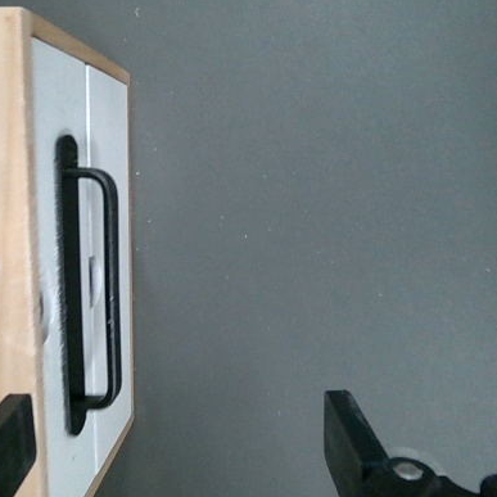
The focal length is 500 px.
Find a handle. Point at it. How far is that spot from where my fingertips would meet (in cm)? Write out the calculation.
Where the fingertips would meet: pixel (180, 424), depth ≈ 16.4 cm
Handle: pixel (69, 174), depth ≈ 31.7 cm
Ahead = object depth - fingertip depth = 31.7 - 16.4 = 15.3 cm
Right of the fingertips ≈ -8.0 cm
Down from the fingertips ≈ -10.2 cm
Straight-line distance = sqrt(ahead^2 + right^2 + down^2) = sqrt(15.3^2 + (-8.0)^2 + (-10.2)^2) = 20.1 cm
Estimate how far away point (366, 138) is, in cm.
45.4
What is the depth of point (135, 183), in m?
0.483
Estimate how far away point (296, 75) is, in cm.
45.2
